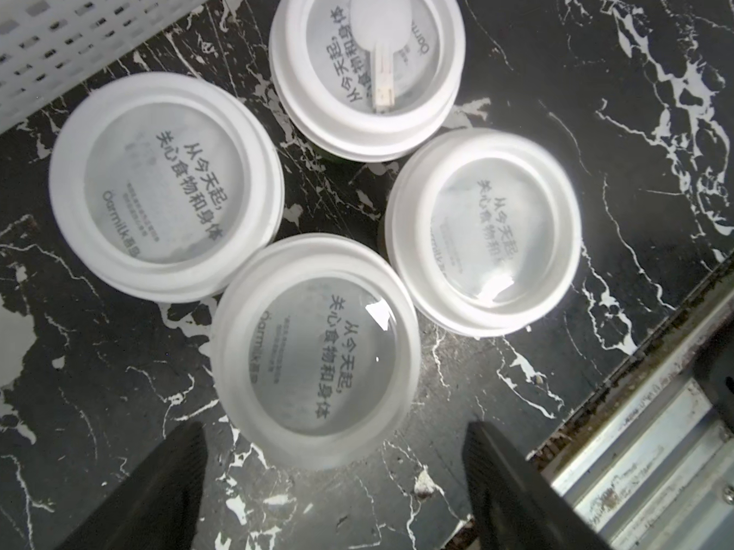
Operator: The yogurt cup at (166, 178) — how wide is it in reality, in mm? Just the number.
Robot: 75
